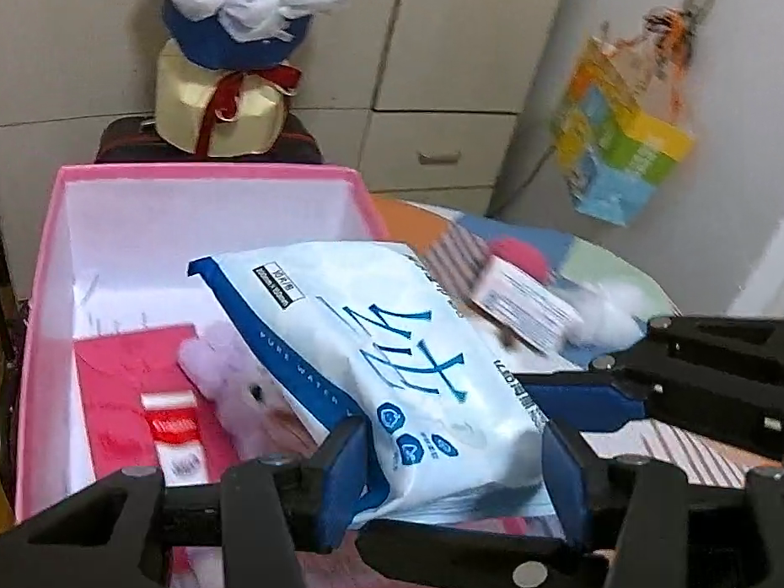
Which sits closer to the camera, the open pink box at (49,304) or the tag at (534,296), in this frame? The open pink box.
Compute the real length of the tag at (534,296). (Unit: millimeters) 88 millimeters.
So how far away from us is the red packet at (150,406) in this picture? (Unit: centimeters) 34.6 centimeters.
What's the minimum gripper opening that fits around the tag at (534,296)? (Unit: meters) 0.046 meters.
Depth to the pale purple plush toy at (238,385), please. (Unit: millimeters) 355 millimeters.
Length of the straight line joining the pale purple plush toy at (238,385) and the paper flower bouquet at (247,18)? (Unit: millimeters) 482 millimeters.
